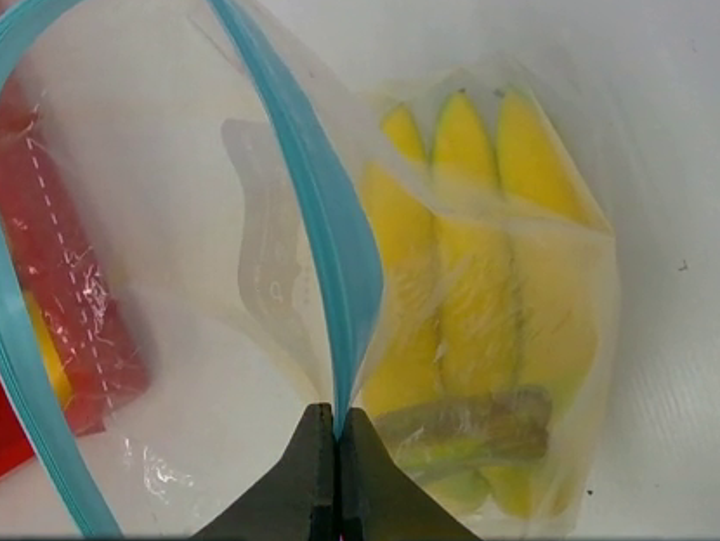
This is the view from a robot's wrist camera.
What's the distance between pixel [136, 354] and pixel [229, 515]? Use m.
Estimated: 0.374 m.
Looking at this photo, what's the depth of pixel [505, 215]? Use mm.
Roughly 330 mm from the viewpoint.
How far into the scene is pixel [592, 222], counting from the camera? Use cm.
It's 33.2 cm away.
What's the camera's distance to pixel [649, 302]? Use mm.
The depth is 338 mm.
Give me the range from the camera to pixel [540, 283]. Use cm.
I'd estimate 32.3 cm.
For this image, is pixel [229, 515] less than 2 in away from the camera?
no
